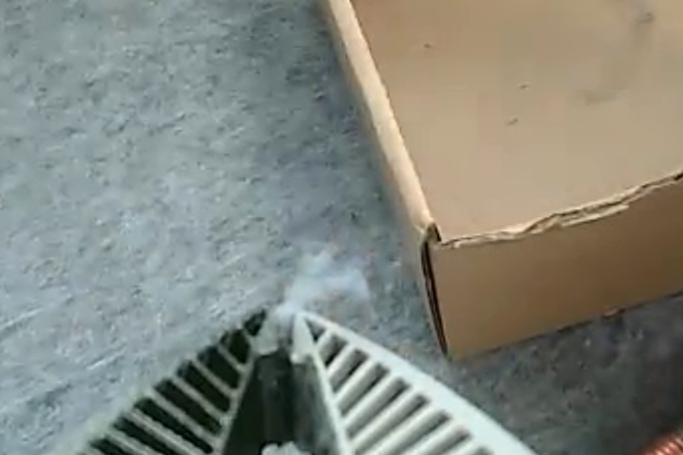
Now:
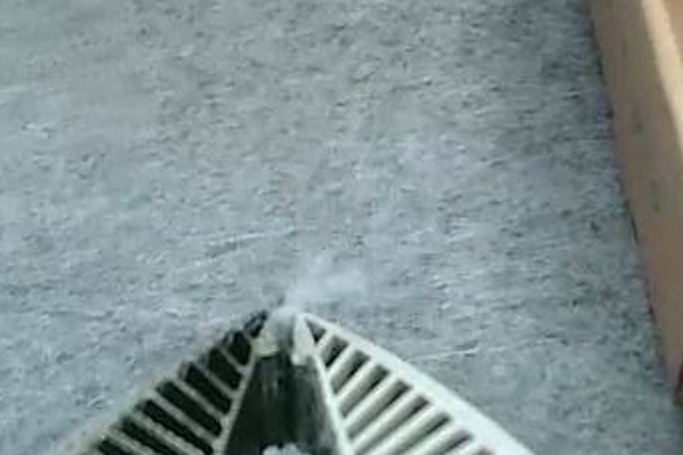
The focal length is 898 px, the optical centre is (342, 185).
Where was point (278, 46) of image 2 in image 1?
[32, 117]
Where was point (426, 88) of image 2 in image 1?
[181, 123]
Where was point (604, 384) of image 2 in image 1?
hidden
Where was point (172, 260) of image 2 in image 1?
out of view
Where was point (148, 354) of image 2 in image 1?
out of view
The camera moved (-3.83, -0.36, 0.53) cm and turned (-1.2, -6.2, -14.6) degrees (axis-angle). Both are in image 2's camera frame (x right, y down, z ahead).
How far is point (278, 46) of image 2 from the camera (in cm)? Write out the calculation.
Match in image 1: (32, 117)
Lens distortion: small
With the camera's turn undone = (32, 117) rotated by (1.2, 6.2, 14.6) degrees = (164, 39)
Shift in x = 164 - 278 = -114 px
Pixels from centre = 164 - 342 = -178 px
Depth = (focal length · move right - pixels from centre · move ahead) / shift = (898 · (-3.83) - (-178) · 0.53) / (-114) = (-3439.34 - (-94.34)) / (-114) = -3345 / (-114) = 29.3 cm
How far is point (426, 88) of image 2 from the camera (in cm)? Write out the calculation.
Match in image 1: (181, 123)
Lens distortion: small
With the camera's turn undone = (181, 123) rotated by (1.2, 6.2, 14.6) degrees = (301, 79)
Shift in x = 301 - 426 = -125 px
Pixels from centre = 301 - 342 = -41 px
Depth = (focal length · move right - pixels from centre · move ahead) / shift = (898 · (-3.83) - (-41) · 0.53) / (-125) = (-3439.34 - (-21.73)) / (-125) = -3417.61 / (-125) = 27.3 cm
